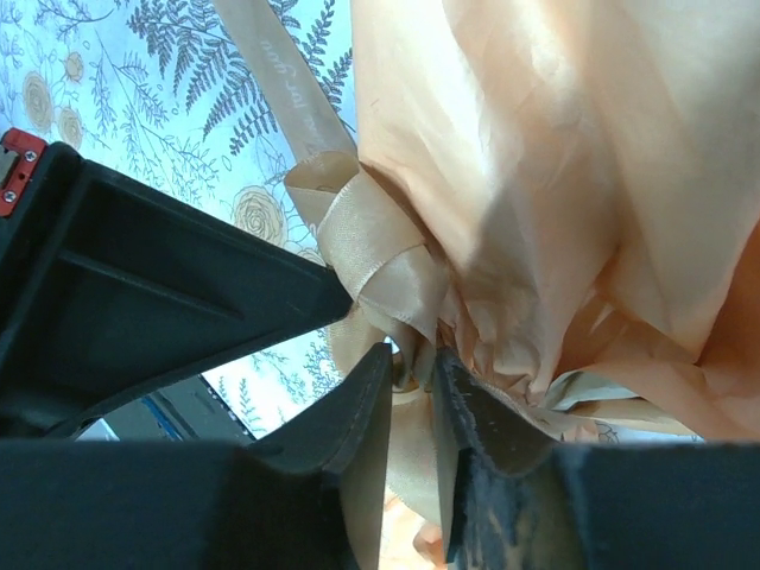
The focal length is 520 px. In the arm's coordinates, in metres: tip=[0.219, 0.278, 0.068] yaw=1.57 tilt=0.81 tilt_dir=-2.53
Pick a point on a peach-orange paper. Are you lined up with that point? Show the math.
Peach-orange paper: pixel (733, 305)
Going straight down, the gripper lands at: (412, 353)
Offset right in the image ≈ 0.077 m
Offset up in the image ≈ 0.019 m
Image right, in the arm's axes = (cos(yaw), sin(yaw)) = (cos(1.57), sin(1.57)) = (0.001, 1.000)
Image up, in the arm's axes = (-sin(yaw), cos(yaw)) = (-1.000, 0.001)
Move = offset right × image right + offset up × image up = 0.077 × (0.001, 1.000) + 0.019 × (-1.000, 0.001) = (-0.019, 0.077) m
Target = tip + move = (0.219, 0.278) + (-0.019, 0.077) = (0.200, 0.355) m
Length of the move = √((-0.019)² + 0.077²) = 0.079 m
Lined up (within 0.02 m)? 0.079 ≥ 0.02, so no
